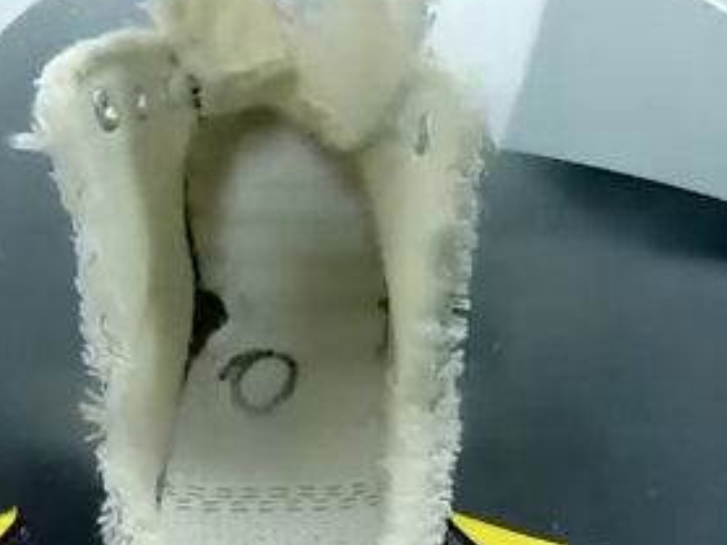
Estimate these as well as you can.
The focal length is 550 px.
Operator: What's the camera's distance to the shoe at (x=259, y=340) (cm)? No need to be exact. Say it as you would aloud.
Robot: seventeen centimetres
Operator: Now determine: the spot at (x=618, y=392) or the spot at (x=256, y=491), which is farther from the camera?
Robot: the spot at (x=618, y=392)
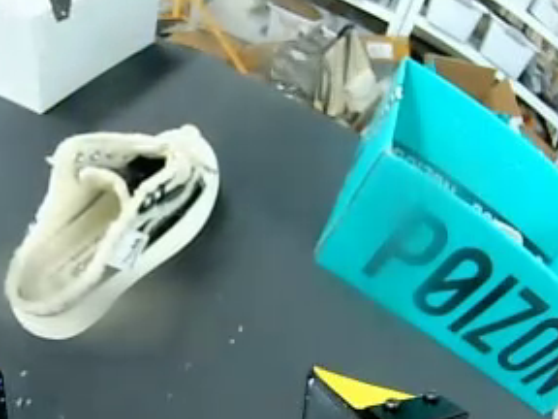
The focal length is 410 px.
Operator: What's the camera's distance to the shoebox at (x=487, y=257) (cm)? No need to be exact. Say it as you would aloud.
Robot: thirty-four centimetres
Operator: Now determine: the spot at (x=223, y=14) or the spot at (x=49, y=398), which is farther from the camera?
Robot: the spot at (x=223, y=14)
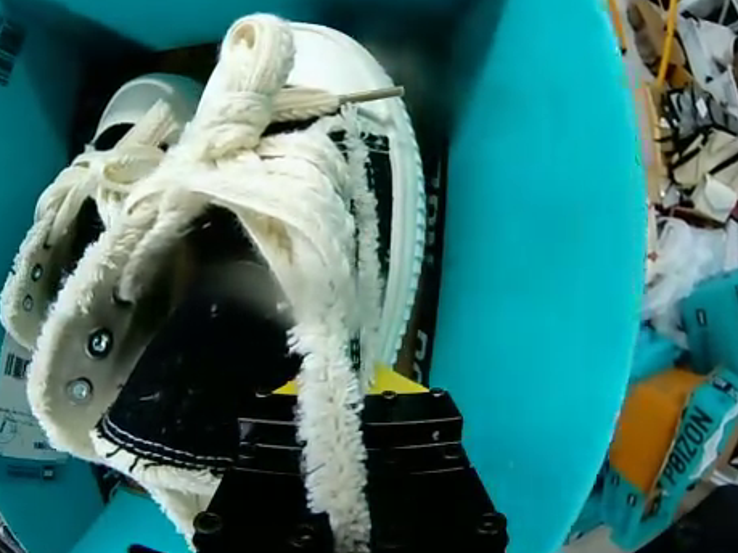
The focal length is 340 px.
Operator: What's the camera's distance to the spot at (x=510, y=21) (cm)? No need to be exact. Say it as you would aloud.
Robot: eleven centimetres
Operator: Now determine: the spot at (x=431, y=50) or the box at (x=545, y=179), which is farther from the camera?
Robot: the spot at (x=431, y=50)
